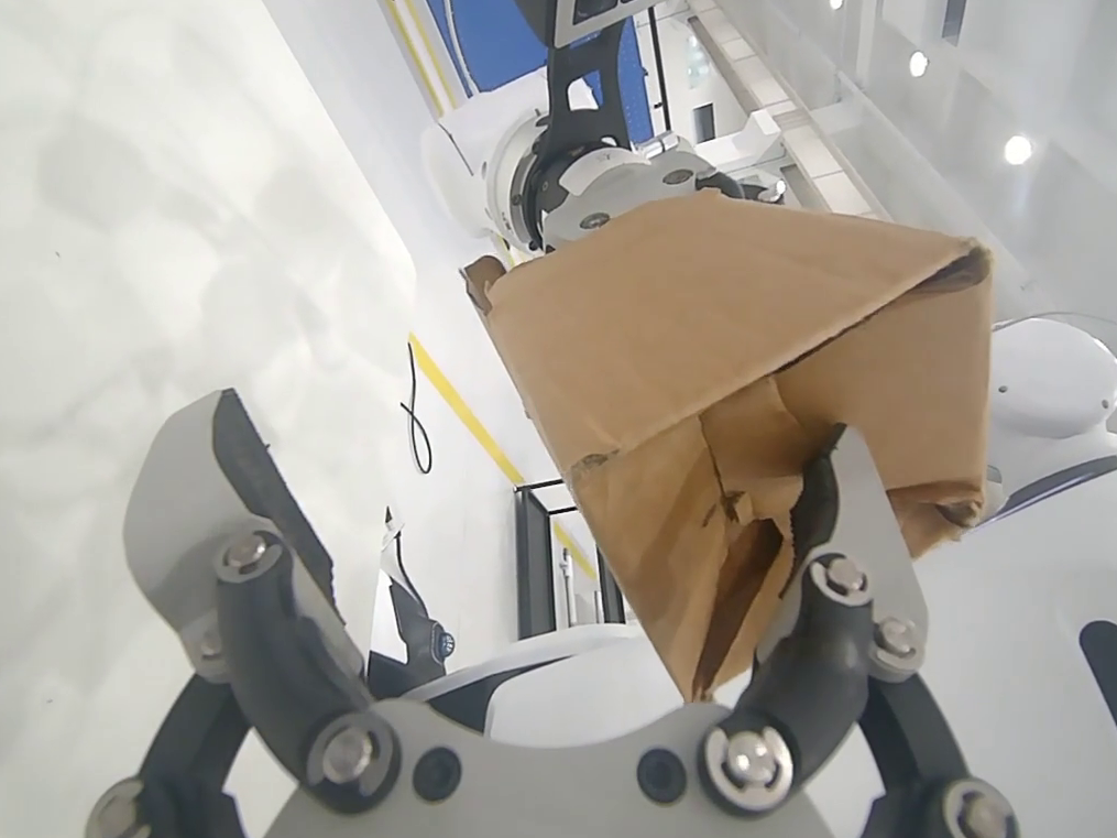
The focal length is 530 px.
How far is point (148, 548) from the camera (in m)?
0.076
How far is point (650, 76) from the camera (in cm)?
272.2
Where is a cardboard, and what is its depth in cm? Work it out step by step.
Pixel: (682, 356)
Edges: (570, 490), (989, 266)
Size in pixels = √((989 − 570)² + (490 − 266)²) = 475 px
Real size ≈ 8.1 cm
Depth = focal length × real size ÷ size in pixels = 530 × 8.1 ÷ 475 = 9.0 cm
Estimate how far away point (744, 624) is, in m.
0.120
